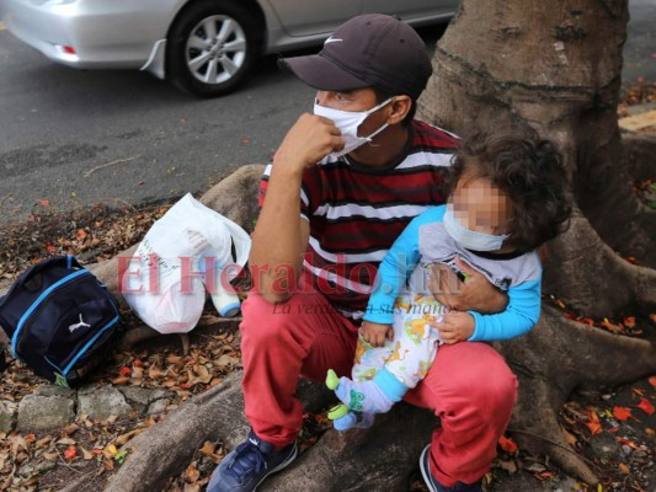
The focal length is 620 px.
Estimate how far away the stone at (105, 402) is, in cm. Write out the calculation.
Opposite edges: (77, 414), (131, 406)
True size: about 24.7 cm
Apparent size = sqrt((131 - 77)^2 + (414 - 406)^2) = 55 px
Distance from the camera = focal length * true size / apparent size = 620 * 24.7 / 55 = 278.4 cm
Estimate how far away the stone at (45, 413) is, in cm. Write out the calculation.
Opposite edges: (17, 412), (74, 414)
True size: about 25.9 cm
Apparent size = sqrt((74 - 17)^2 + (414 - 412)^2) = 57 px
Distance from the camera = focal length * true size / apparent size = 620 * 25.9 / 57 = 281.7 cm
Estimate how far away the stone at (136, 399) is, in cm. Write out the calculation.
Opposite edges: (119, 390), (151, 391)
True size: about 15.2 cm
Apparent size = sqrt((151 - 119)^2 + (391 - 390)^2) = 32 px
Distance from the camera = focal length * true size / apparent size = 620 * 15.2 / 32 = 294.5 cm
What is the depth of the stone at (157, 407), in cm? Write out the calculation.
Opposite edges: (147, 410), (171, 403)
True size: about 11.4 cm
Apparent size = sqrt((171 - 147)^2 + (410 - 403)^2) = 25 px
Distance from the camera = focal length * true size / apparent size = 620 * 11.4 / 25 = 282.7 cm
